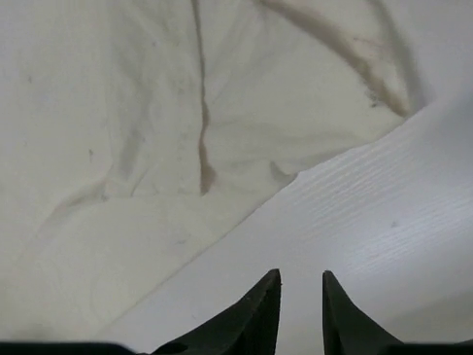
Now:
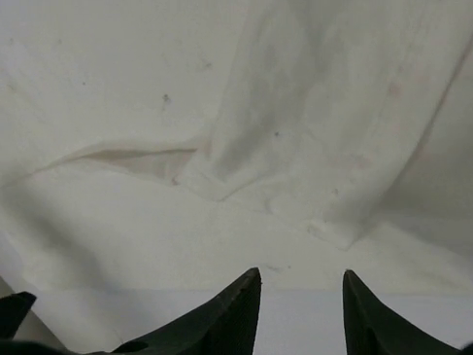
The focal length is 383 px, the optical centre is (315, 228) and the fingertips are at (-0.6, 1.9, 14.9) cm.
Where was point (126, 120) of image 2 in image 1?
[71, 175]
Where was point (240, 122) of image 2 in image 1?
[119, 136]
